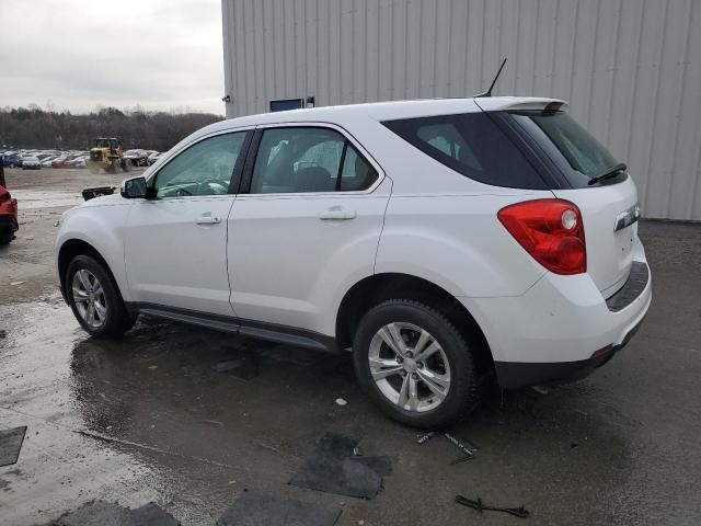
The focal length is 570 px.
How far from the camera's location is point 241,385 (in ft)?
13.1

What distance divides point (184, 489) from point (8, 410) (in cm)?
166

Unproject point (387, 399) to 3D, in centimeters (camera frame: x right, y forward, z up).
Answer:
(21, 331, -79)

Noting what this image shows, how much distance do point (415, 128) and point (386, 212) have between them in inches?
19.8

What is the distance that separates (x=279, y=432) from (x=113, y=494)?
0.93m

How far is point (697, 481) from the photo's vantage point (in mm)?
2732

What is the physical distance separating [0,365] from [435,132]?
3.76 m

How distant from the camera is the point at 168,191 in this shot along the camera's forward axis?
4.32 m

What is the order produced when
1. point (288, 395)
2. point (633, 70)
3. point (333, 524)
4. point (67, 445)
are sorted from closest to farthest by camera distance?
point (333, 524)
point (67, 445)
point (288, 395)
point (633, 70)

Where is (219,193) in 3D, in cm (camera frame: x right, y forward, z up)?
(-91, 398, 48)

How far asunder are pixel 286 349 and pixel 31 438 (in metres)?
1.92

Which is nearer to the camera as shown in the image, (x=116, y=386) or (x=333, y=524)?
(x=333, y=524)

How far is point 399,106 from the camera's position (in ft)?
10.8

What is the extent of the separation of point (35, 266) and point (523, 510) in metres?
7.69

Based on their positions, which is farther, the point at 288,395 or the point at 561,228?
the point at 288,395

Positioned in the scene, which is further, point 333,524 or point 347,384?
point 347,384

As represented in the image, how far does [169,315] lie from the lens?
14.4 feet

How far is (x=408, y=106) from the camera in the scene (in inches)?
129

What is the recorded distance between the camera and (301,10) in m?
11.6

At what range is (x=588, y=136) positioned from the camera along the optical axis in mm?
3477

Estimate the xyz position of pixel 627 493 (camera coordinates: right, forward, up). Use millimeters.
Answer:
(1284, 2656, -1071)

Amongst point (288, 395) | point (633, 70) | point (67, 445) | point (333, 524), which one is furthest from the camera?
point (633, 70)

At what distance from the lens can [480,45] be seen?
990cm
